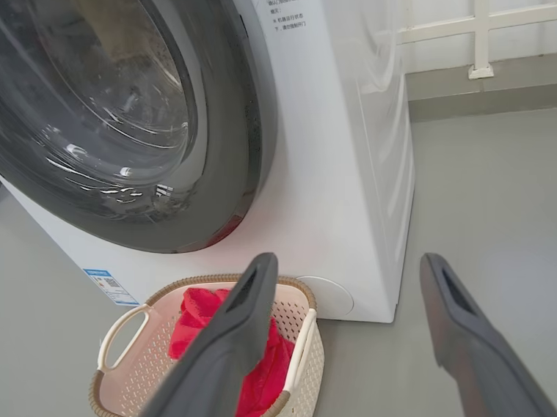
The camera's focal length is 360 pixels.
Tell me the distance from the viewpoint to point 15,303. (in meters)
0.98 metres.
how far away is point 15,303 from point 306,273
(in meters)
0.83 metres.
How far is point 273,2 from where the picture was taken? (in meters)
0.31 metres.
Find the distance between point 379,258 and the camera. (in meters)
0.46 metres.
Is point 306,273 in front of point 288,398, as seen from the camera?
No.
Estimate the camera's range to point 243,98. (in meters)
0.33 metres.
